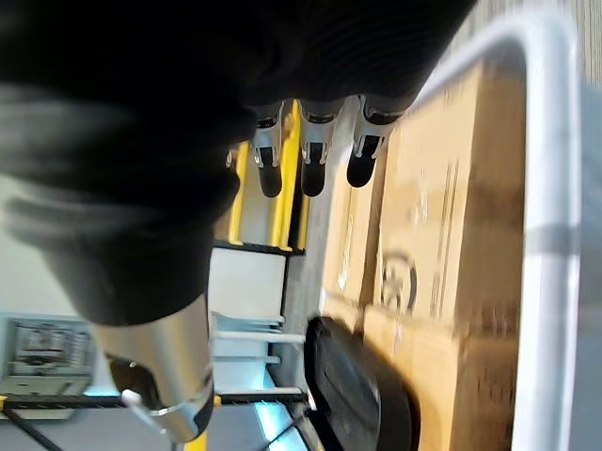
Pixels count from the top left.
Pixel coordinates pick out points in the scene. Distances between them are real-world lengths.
The straight-line distance between the point at (118, 217) and the point at (462, 379) is 325 mm.
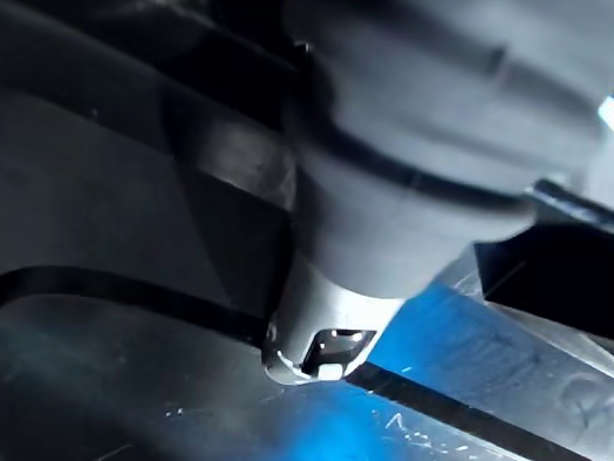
The straight-line distance between the point at (159, 388) and the point at (4, 100) is 133 mm.
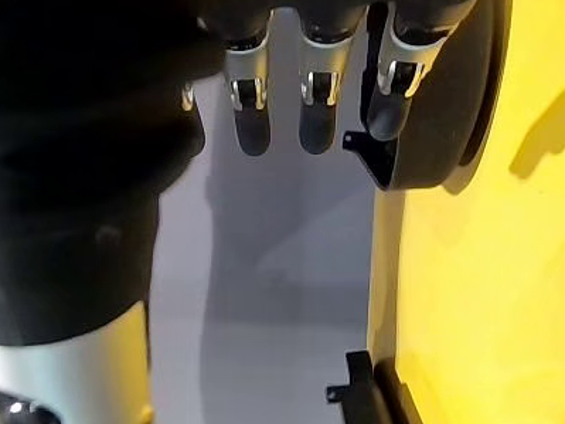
The straight-line distance between the point at (441, 36) and the point at (473, 13) is 168 mm.
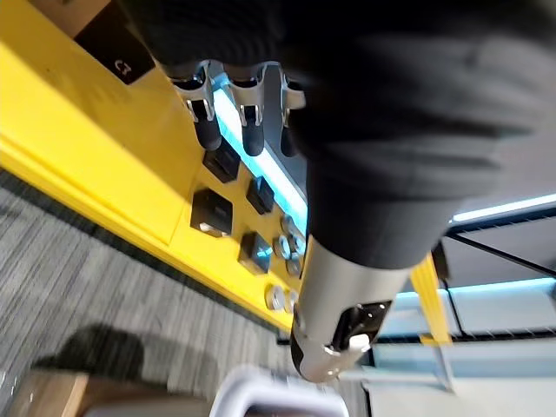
The straight-line distance between the point at (127, 378) and the point at (371, 314) is 697 mm.
